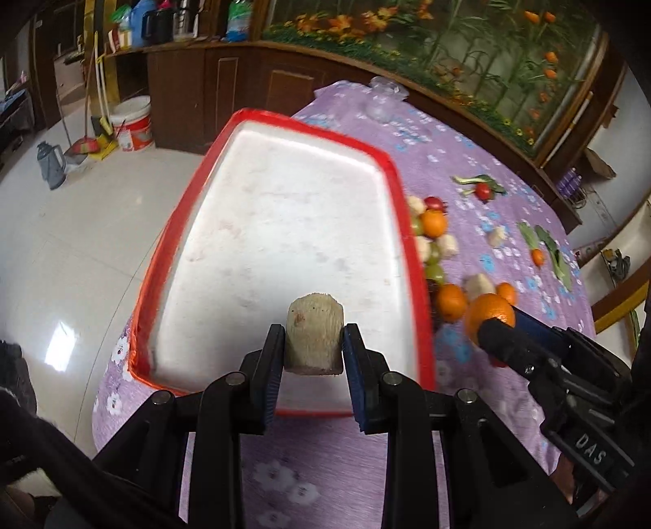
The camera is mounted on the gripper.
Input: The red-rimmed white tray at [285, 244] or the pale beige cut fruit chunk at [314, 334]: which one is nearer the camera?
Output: pale beige cut fruit chunk
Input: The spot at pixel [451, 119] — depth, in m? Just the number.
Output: 1.015
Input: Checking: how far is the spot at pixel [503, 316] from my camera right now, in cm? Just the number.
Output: 11.1
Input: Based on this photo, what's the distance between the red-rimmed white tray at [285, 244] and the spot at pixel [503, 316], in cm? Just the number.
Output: 17.2
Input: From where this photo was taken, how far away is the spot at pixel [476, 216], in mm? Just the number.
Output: 343
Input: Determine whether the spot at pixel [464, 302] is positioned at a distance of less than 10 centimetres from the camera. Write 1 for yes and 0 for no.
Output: 0
